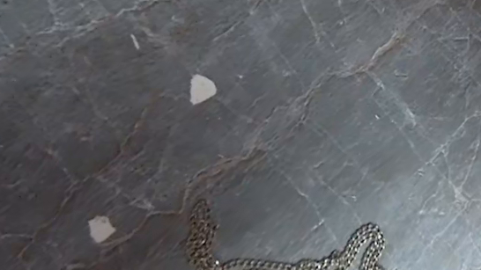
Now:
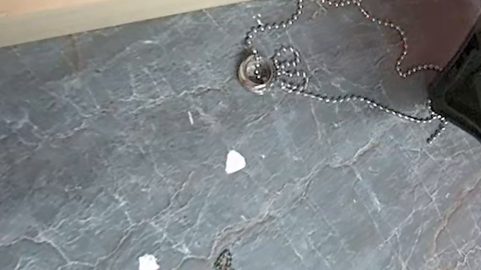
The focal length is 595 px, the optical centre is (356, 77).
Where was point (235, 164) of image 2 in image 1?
[203, 91]
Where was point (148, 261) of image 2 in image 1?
[101, 224]
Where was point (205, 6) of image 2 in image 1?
out of view
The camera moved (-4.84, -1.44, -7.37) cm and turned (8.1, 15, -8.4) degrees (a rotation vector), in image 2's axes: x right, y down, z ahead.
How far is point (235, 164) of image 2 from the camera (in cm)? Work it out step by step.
Match in image 1: (203, 91)
Lens distortion: small, but non-square pixels can throw off triangulation
Depth by eye ≈ 24.3 cm
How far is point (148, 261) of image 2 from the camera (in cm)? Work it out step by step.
Match in image 1: (101, 224)
Lens distortion: small, but non-square pixels can throw off triangulation
Depth by eye ≈ 21.7 cm
